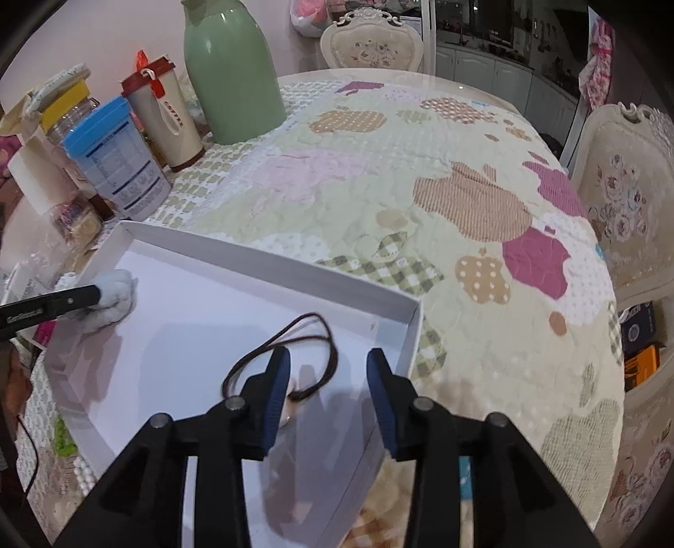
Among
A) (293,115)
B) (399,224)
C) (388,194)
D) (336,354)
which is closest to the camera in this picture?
(336,354)

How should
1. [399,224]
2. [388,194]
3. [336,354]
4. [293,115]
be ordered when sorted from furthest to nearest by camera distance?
[293,115], [388,194], [399,224], [336,354]

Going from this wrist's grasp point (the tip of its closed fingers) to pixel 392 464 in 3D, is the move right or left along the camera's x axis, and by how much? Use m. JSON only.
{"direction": "right", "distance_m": 0.038}

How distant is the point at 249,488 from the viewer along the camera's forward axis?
0.388 feet

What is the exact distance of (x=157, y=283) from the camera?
21.3 cm

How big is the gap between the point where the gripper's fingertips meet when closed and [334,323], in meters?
0.041

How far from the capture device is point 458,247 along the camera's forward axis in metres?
0.188

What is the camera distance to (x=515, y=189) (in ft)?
0.707

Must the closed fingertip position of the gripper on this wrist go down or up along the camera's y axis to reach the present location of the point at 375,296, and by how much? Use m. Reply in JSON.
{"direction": "up", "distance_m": 0.032}

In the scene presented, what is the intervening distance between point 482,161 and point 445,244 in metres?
0.163

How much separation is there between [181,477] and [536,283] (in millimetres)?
250

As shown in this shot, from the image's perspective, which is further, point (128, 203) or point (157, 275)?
point (128, 203)

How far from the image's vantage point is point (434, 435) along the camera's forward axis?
61mm

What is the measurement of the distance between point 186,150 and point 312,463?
1.376 feet

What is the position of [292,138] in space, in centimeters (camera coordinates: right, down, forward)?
(-4.6, -21.1, 31.7)

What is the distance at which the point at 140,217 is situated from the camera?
27.8 cm

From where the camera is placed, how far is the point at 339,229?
213 millimetres

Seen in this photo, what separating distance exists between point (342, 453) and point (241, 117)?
1.371 ft

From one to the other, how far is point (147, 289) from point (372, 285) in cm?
21.2

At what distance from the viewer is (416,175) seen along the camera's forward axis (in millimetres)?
239

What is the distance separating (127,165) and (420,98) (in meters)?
0.494

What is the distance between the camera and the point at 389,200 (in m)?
0.224

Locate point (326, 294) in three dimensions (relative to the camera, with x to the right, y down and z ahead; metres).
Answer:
(0.001, 0.004, 0.170)

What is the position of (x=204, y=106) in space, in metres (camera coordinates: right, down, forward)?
(-0.183, -0.277, 0.288)

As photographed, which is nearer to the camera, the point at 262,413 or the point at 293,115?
the point at 262,413

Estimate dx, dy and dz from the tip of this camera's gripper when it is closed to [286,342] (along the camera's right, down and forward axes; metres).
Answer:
(-0.026, -0.001, 0.035)

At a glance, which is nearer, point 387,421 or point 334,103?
point 387,421
